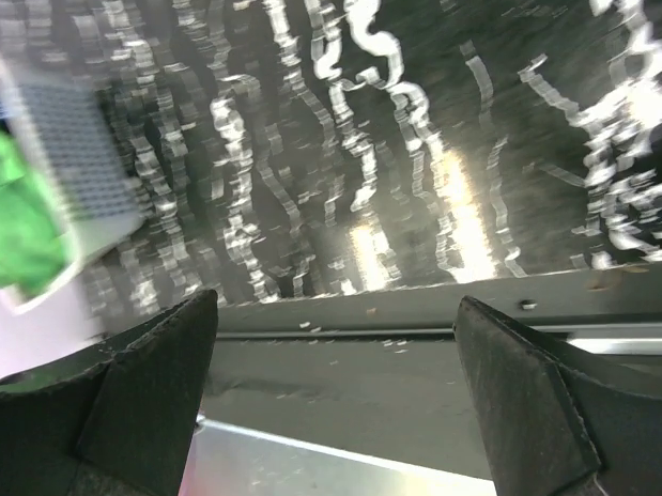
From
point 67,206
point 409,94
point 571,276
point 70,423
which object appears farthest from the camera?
point 67,206

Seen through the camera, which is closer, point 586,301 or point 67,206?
point 586,301

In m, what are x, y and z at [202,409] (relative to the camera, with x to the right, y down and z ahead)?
(-0.180, 0.227, 0.584)

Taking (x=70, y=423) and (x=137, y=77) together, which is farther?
(x=137, y=77)

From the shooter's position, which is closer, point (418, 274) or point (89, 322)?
point (418, 274)

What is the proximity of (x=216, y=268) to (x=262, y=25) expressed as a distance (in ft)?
0.837

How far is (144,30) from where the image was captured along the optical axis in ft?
1.413

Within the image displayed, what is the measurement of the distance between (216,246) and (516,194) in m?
0.316

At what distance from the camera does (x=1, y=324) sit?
0.727 m

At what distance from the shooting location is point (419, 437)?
353 mm

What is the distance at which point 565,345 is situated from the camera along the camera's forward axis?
9.8 centimetres

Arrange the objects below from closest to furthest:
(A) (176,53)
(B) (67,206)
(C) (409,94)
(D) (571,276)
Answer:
(D) (571,276) < (C) (409,94) < (A) (176,53) < (B) (67,206)

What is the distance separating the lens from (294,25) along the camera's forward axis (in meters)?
0.318

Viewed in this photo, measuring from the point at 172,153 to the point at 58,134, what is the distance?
136mm

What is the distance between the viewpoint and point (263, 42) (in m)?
0.340

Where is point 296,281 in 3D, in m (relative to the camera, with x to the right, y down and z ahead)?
(-0.032, 0.032, 0.398)

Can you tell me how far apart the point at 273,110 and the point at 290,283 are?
15.9 cm

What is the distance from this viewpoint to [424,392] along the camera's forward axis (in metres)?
0.338

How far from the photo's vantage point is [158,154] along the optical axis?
47.8 cm

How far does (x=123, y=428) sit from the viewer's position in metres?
0.087

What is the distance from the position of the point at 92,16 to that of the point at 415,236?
0.457 meters

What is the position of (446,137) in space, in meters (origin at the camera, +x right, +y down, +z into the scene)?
(0.075, -0.072, 0.271)

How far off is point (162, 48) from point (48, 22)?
0.252 m
